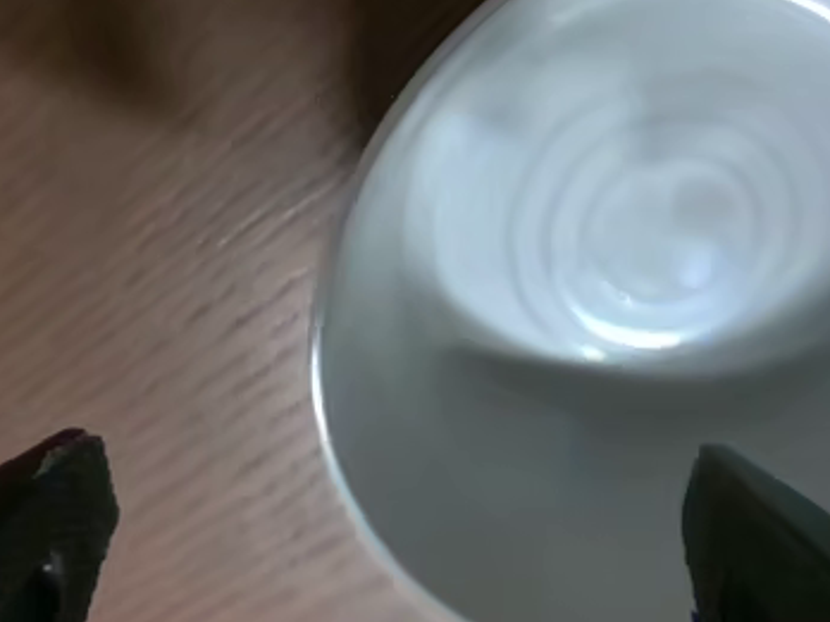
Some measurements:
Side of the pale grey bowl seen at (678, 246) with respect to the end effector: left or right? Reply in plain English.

The answer is right.

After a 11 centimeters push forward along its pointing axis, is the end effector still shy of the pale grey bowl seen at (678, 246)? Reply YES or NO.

NO

